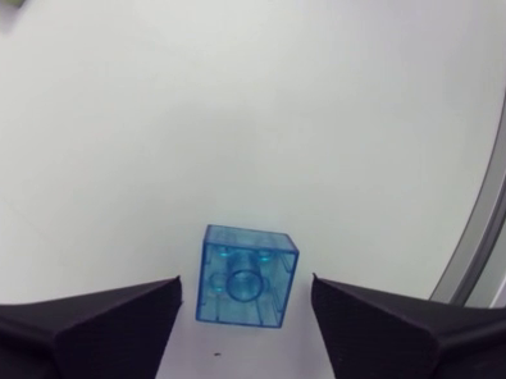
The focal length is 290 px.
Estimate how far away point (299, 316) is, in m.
0.13
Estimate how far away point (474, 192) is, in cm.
11.9
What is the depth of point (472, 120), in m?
0.11
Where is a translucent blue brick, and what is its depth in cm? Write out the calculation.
Pixel: (250, 256)
Edge pixels: (241, 324), (253, 230)
Size in the image = sqrt((253 - 241)**2 + (324 - 230)**2) = 95 px
True size ~ 3.7 cm
Depth = focal length * true size / size in the image = 290 * 3.7 / 95 = 11.3 cm
